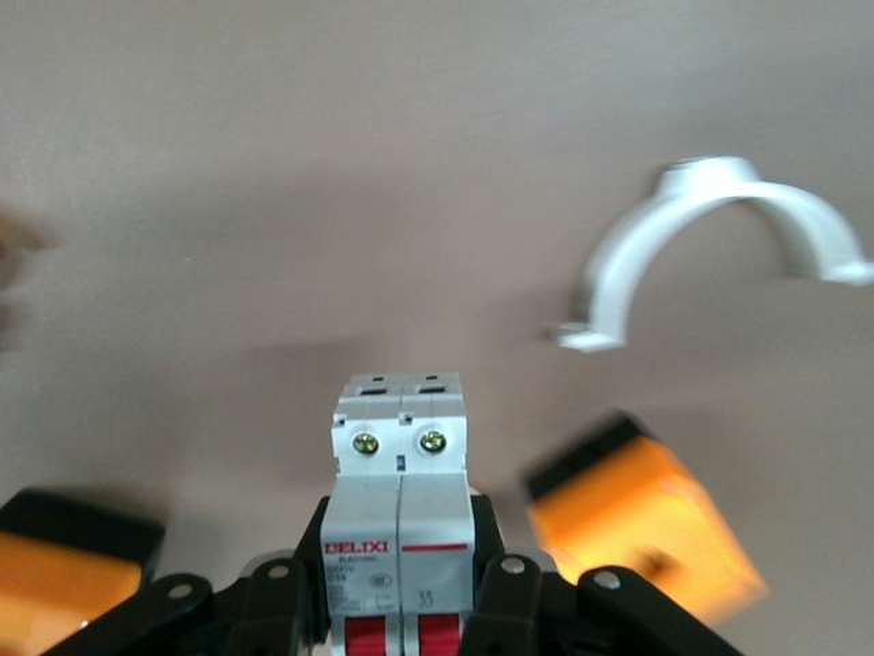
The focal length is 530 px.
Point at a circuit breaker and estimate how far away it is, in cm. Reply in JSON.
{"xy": [399, 535], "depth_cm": 12.3}
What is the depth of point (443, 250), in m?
0.250
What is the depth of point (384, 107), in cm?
22.6
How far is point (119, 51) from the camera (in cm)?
21.2
